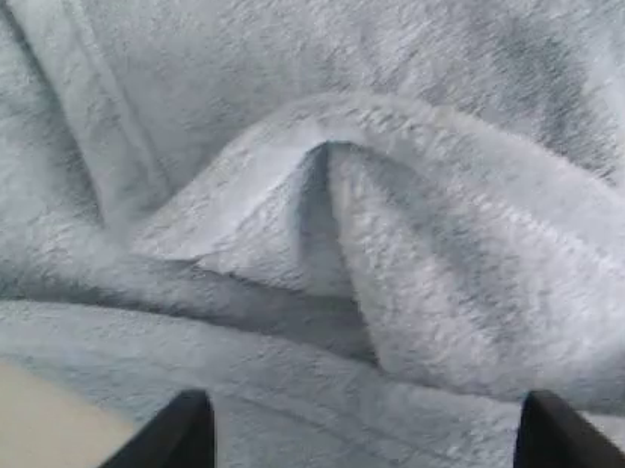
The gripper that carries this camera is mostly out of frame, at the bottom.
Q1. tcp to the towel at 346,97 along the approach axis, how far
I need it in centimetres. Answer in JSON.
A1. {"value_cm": 10.9}

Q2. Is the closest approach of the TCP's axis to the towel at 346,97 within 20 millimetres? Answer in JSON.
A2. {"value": false}

